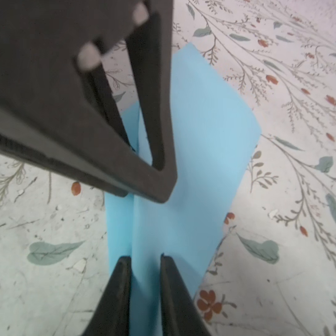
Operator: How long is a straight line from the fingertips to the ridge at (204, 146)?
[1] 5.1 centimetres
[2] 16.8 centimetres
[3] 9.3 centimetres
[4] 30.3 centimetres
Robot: [3] 9.3 centimetres
